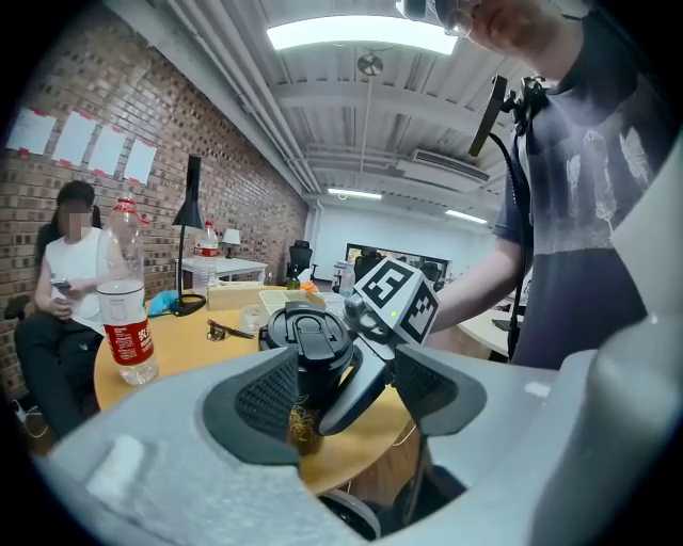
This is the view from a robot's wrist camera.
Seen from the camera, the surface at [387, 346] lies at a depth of 15 cm.
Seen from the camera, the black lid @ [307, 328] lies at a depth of 13 cm.
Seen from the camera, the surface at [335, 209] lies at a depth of 480 cm.
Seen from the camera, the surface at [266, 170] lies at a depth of 237 cm.
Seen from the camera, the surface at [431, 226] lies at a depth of 449 cm.
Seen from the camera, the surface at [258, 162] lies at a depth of 209 cm.
